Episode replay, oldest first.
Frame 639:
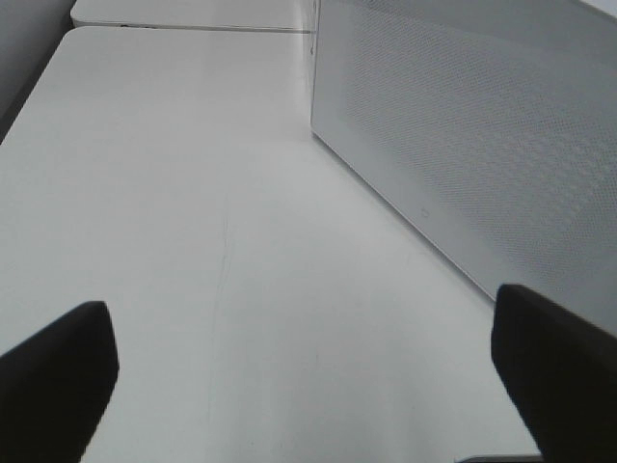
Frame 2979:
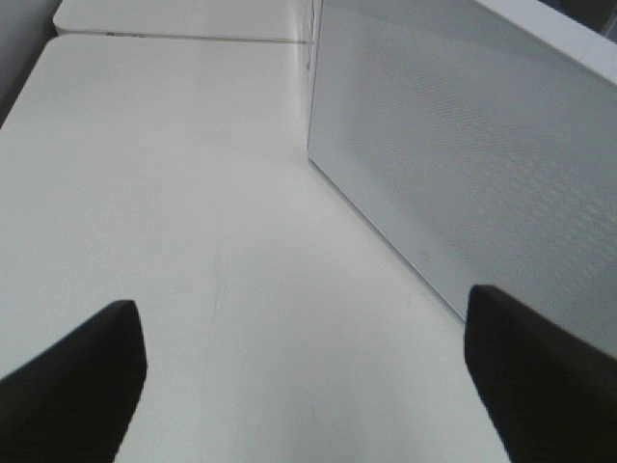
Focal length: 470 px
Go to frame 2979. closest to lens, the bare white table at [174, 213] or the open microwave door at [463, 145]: the open microwave door
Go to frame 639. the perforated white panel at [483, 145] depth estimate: 13.9 inches
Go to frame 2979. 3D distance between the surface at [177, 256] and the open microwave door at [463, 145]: 11.1 inches
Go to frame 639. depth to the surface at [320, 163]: 20.6 inches
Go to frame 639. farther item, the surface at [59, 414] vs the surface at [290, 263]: the surface at [290, 263]
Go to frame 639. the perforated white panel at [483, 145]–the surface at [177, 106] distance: 14.8 inches
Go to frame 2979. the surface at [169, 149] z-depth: 22.0 inches
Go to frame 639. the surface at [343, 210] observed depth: 18.8 inches
